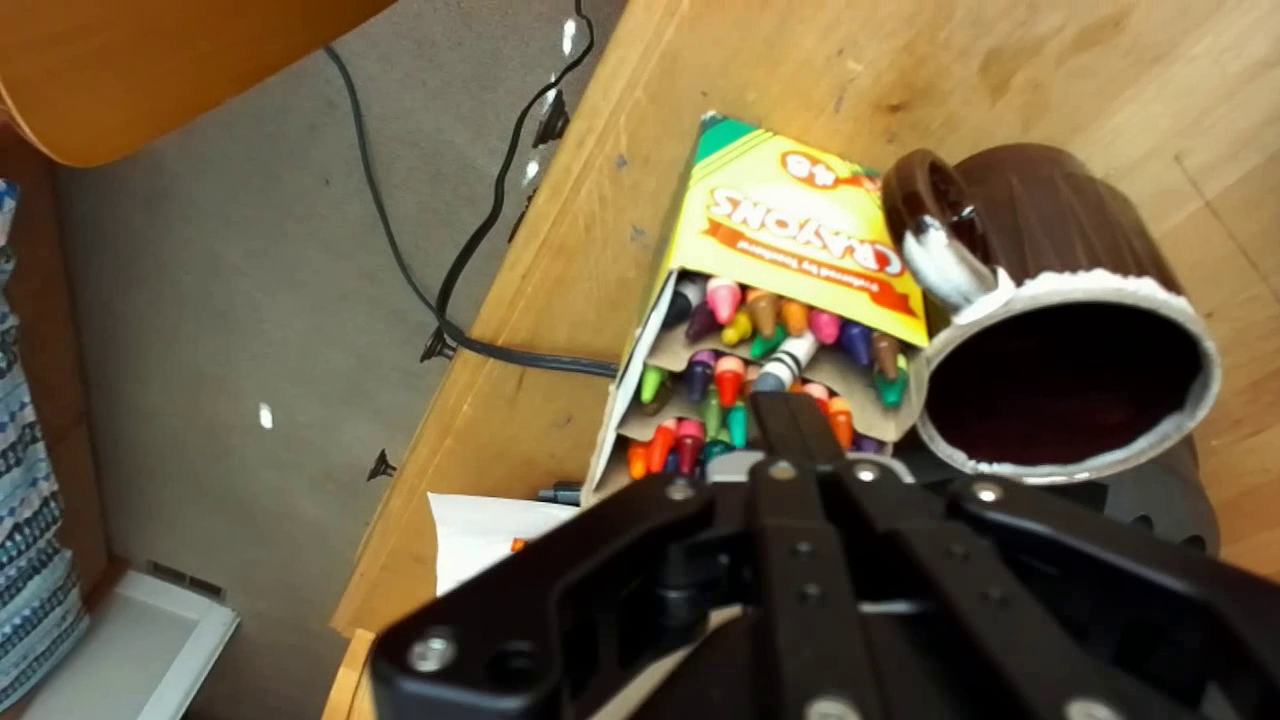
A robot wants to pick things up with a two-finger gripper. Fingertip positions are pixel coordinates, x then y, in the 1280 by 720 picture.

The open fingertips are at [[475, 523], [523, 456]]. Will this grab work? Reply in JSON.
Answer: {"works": false, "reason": "slips"}

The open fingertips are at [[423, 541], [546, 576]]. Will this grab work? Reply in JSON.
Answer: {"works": false, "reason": "slips"}

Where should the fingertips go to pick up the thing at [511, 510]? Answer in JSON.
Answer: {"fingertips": [[419, 489], [558, 525]]}

